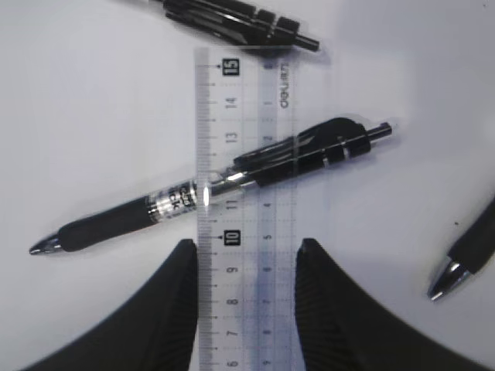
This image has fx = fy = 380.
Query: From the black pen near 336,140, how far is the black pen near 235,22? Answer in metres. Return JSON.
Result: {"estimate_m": 0.056}
